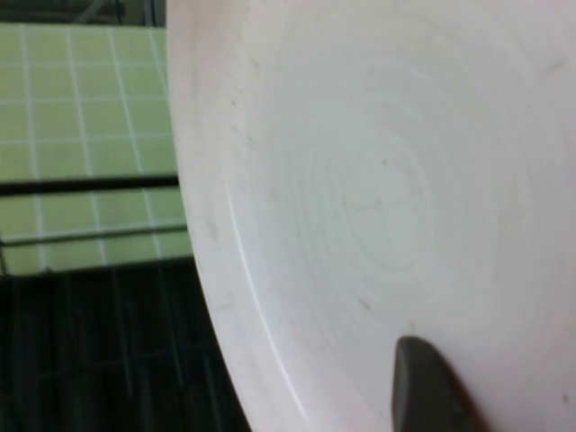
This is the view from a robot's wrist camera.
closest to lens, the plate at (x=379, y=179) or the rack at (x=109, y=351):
The plate
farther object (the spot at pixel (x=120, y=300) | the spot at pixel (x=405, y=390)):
The spot at pixel (x=120, y=300)
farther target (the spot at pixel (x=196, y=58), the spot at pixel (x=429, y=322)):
The spot at pixel (x=196, y=58)
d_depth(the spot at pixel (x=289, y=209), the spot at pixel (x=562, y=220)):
8.8 cm
